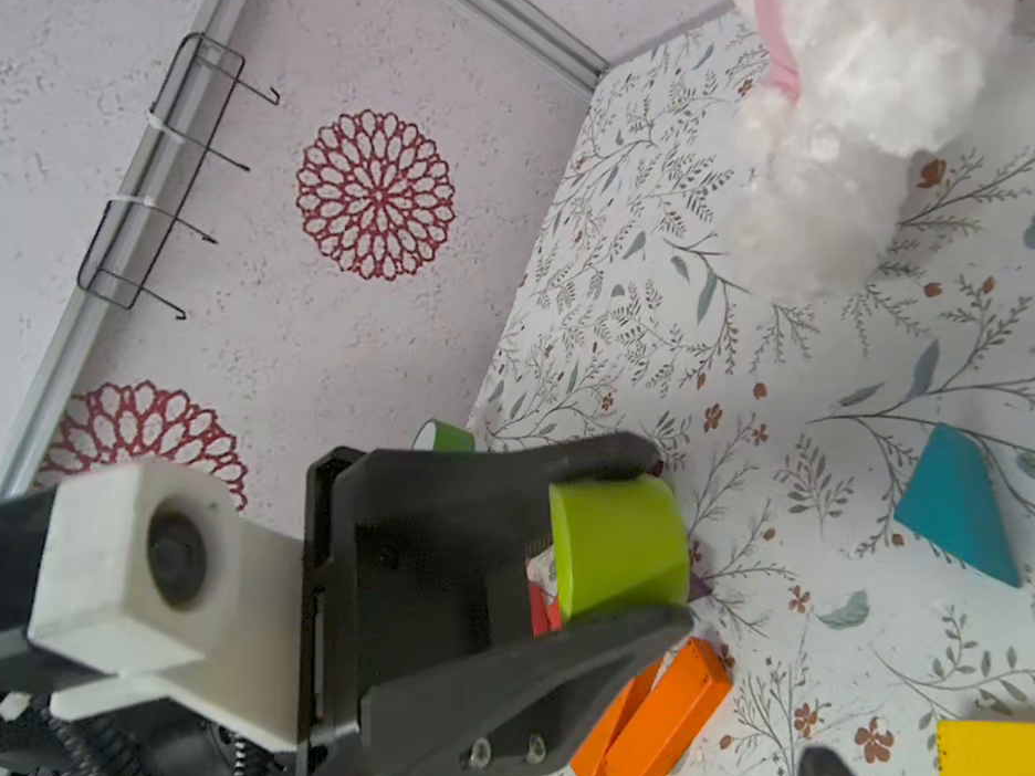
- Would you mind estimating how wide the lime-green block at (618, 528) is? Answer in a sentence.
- From the image, the width of the lime-green block at (618, 528) is estimated at 0.031 m.
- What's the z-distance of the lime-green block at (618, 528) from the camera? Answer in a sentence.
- The camera sees the lime-green block at (618, 528) at a depth of 0.175 m.
